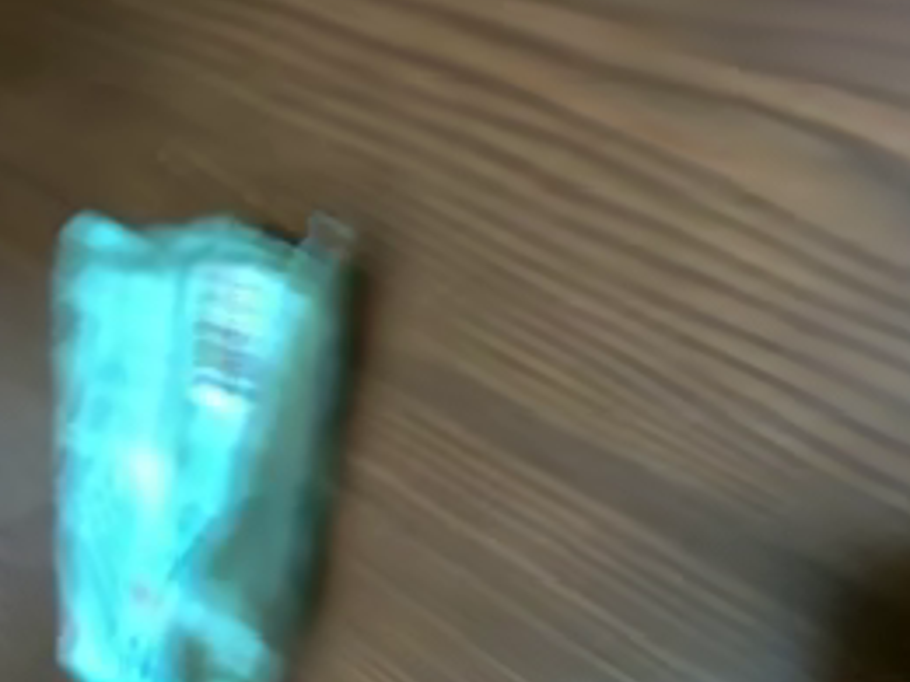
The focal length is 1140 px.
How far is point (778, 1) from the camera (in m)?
0.188
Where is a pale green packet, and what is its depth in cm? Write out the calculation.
Position in the image: (197, 306)
Opposite edges: (62, 487), (327, 494)
Apparent size = √((327 − 62)² + (494 − 487)²) = 265 px
Real size ≈ 5.8 cm
Distance = focal length × real size ÷ apparent size = 1140 × 5.8 ÷ 265 = 25.0 cm
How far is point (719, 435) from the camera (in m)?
0.204
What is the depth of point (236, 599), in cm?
24.5
